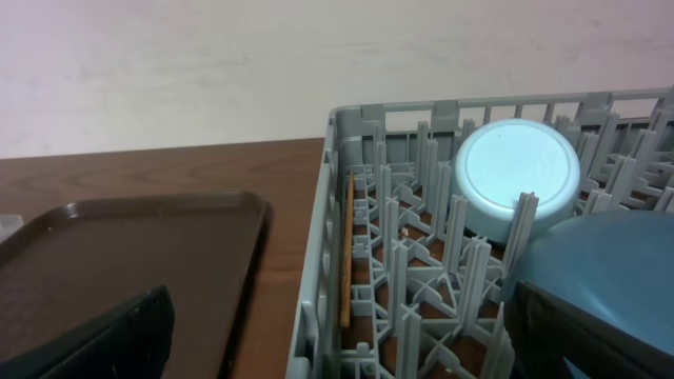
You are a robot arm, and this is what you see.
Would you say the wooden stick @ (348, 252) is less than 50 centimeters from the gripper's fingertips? yes
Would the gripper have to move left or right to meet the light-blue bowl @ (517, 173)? right
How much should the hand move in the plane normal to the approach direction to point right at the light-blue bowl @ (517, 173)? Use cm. right 15.5, then down 3.8
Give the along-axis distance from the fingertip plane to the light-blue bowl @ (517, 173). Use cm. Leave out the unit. 19.8
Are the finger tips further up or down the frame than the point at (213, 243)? down
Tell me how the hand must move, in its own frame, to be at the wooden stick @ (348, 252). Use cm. right 1.2, then down 11.8, then forward 19.8
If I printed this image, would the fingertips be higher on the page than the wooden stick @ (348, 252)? no
